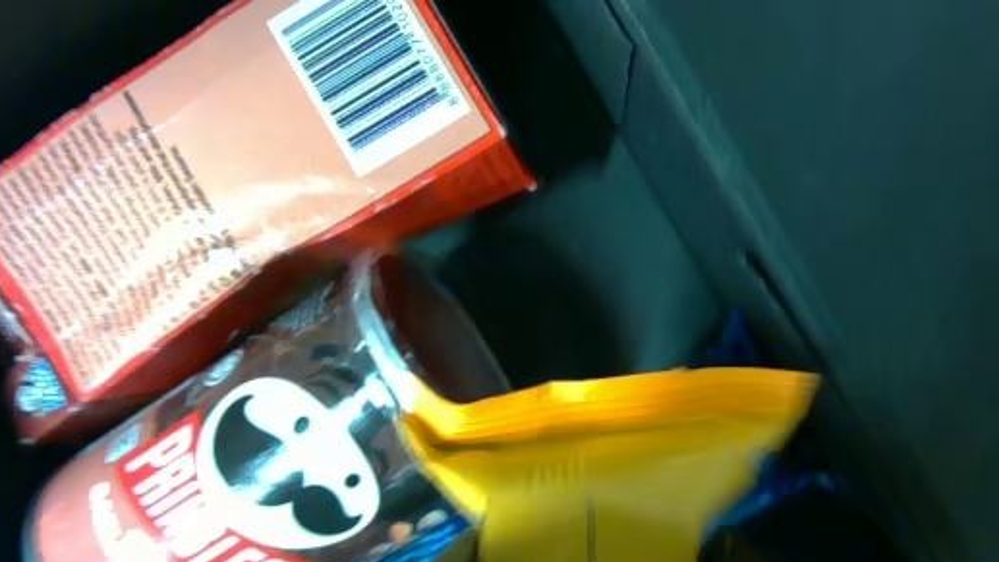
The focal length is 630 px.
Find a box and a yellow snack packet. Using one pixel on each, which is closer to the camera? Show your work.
Box: at (296, 138), depth ≈ 13.7 cm
Yellow snack packet: at (592, 466), depth ≈ 9.1 cm
Depths: 9.1 < 13.7
Closer: yellow snack packet
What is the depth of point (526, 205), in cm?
18.6
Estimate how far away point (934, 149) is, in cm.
12.4
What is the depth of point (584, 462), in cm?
9.1
